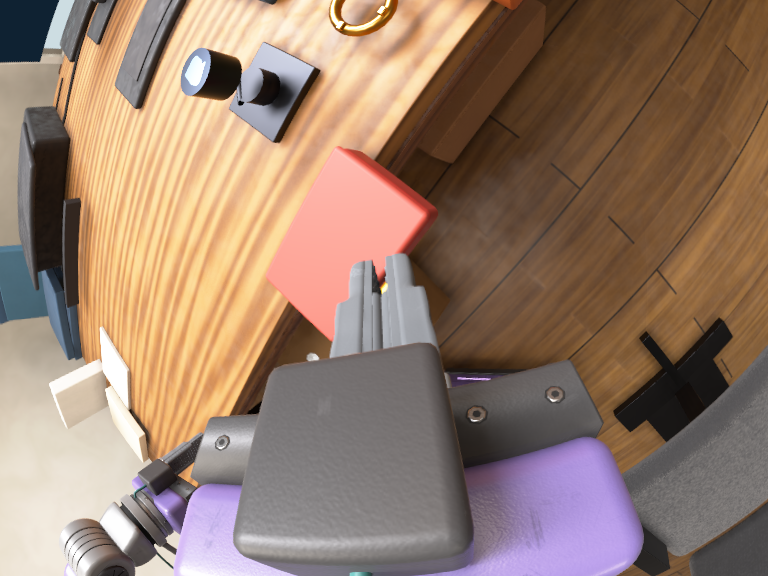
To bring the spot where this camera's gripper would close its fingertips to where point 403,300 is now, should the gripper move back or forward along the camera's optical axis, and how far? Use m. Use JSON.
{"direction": "back", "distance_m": 0.040}

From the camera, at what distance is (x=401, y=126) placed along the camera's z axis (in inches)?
14.63

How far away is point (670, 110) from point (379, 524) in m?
1.31

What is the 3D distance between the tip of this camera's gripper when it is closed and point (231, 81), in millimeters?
333

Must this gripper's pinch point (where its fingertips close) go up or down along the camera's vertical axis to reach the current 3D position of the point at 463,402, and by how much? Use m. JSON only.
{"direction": "down", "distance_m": 0.027}

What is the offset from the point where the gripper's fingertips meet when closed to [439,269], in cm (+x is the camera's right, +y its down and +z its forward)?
(19.9, -6.4, 103.1)

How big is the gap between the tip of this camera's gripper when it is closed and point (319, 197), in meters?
0.23

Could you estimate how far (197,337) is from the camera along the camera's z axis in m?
0.64

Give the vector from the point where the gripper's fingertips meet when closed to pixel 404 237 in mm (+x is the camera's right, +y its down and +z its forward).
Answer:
(20, -48, 176)

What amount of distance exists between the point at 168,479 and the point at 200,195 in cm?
46.1

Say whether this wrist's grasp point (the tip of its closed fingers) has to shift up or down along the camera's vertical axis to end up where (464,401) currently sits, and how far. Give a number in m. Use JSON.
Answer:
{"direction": "down", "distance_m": 0.027}

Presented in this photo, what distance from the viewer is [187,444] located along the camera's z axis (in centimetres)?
36.5

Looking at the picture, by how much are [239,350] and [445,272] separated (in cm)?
79.5

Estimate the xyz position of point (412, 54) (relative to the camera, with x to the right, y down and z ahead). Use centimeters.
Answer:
(3.4, -27.7, 32.9)

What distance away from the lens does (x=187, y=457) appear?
1.177ft

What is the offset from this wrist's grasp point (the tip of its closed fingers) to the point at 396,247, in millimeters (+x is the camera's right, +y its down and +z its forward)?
(12, -39, 183)

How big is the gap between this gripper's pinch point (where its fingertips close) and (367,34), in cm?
33.1

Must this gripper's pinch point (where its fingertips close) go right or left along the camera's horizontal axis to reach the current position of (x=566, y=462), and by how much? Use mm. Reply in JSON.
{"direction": "right", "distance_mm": 33}

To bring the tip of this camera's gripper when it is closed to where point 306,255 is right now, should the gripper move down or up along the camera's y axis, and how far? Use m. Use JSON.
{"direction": "up", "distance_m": 0.036}

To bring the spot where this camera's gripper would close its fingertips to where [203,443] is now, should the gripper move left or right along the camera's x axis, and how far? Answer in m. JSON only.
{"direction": "left", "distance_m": 0.047}
